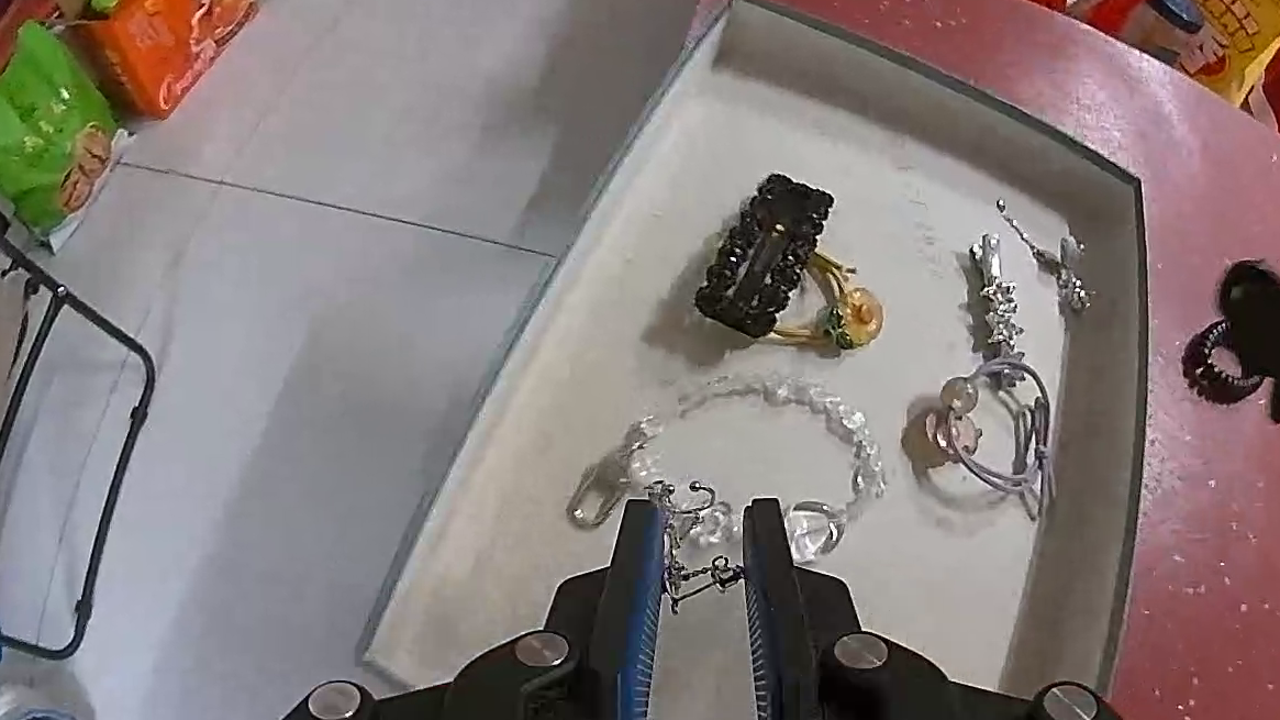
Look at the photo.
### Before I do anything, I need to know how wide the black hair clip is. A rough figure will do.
Something like 3 cm.

